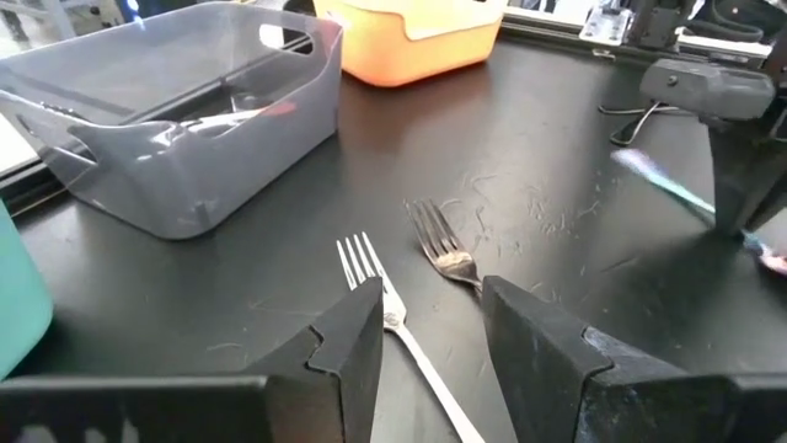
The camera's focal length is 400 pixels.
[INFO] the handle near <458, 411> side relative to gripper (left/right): right
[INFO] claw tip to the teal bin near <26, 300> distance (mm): 180
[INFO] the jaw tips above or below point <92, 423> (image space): above
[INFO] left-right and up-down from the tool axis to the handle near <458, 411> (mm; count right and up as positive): 15, -77
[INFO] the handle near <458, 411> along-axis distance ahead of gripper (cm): 4
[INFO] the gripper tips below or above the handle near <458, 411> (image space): above
